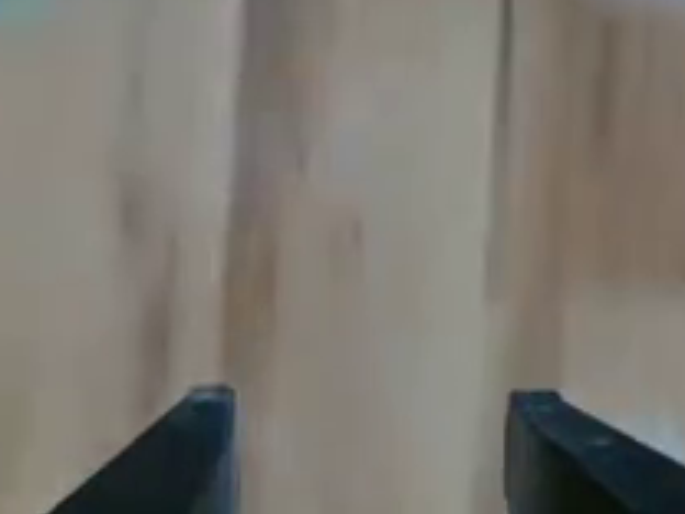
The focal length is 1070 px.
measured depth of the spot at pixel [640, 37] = 0.190m
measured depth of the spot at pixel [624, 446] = 0.092m
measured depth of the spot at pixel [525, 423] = 0.100m
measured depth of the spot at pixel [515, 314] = 0.185m
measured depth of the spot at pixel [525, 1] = 0.187m
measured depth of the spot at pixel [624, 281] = 0.187m
